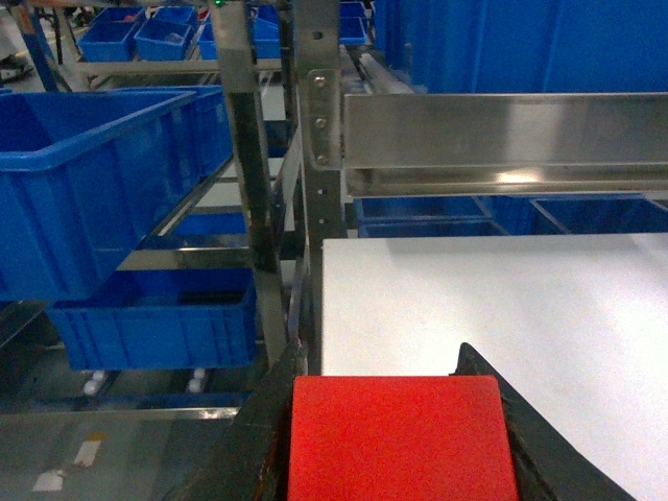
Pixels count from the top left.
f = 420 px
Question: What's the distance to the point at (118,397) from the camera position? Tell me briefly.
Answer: In this image, the depth of the point at (118,397) is roughly 0.886 metres.

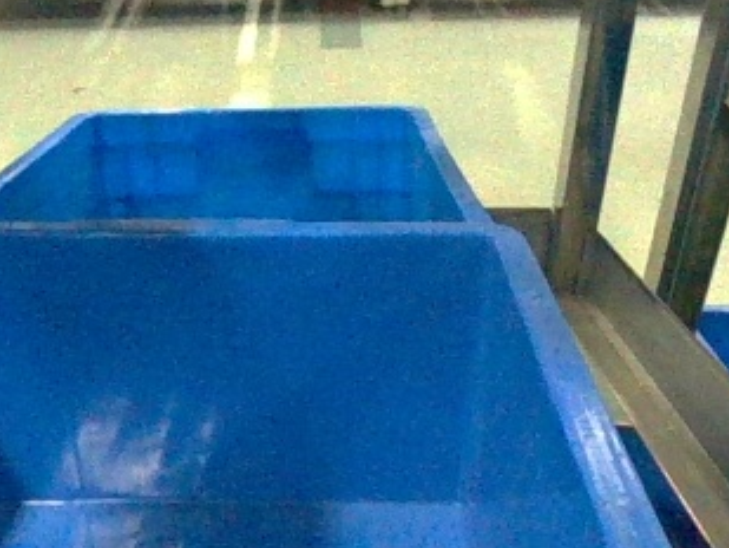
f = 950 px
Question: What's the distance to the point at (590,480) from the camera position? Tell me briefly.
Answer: In this image, the depth of the point at (590,480) is roughly 0.284 metres.

